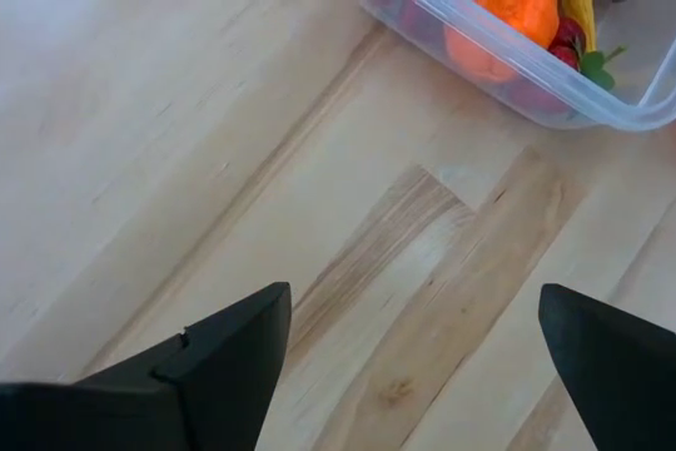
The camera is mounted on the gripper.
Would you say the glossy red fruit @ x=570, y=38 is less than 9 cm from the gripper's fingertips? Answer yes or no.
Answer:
No.
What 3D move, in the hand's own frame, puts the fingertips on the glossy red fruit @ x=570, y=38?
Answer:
Right 8.5 cm; up 7.8 cm; forward 12.8 cm.
